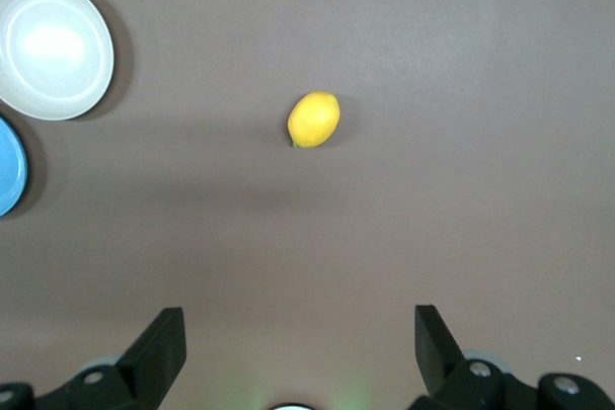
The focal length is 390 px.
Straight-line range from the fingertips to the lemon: 383 millimetres.
